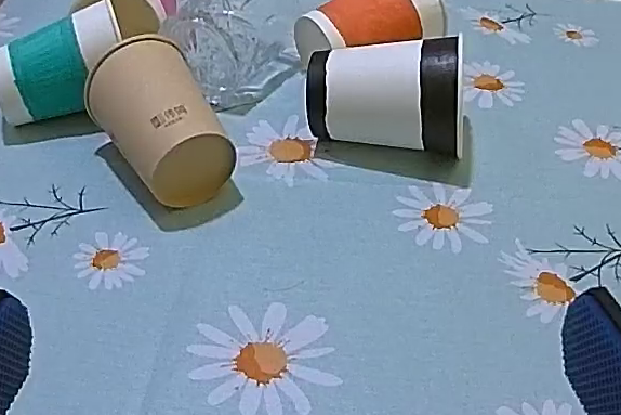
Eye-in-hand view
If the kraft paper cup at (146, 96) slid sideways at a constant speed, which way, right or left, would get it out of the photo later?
right

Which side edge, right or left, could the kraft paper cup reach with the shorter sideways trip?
left

